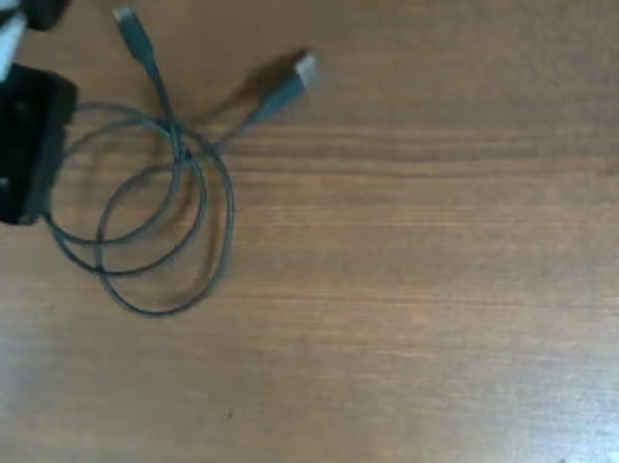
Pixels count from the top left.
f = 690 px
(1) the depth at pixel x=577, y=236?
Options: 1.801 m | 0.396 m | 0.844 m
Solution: 0.396 m
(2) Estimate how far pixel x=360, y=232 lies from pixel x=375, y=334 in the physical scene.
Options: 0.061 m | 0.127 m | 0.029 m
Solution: 0.061 m
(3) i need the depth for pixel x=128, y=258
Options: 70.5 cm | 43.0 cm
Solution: 43.0 cm
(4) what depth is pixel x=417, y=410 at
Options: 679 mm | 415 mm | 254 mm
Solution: 415 mm
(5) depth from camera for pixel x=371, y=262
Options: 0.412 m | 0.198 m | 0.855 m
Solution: 0.412 m
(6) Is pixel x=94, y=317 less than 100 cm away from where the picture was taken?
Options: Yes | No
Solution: Yes
